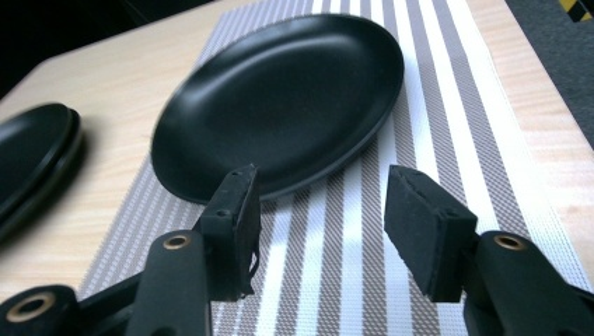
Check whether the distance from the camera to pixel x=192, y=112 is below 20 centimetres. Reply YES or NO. NO
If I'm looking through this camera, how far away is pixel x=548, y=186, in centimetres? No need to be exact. 15 centimetres
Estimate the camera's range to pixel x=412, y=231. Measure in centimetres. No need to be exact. 8 centimetres
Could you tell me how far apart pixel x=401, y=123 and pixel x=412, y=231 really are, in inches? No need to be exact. 6 inches
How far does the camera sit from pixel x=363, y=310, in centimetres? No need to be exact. 15 centimetres
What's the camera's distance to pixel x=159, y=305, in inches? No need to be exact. 2 inches
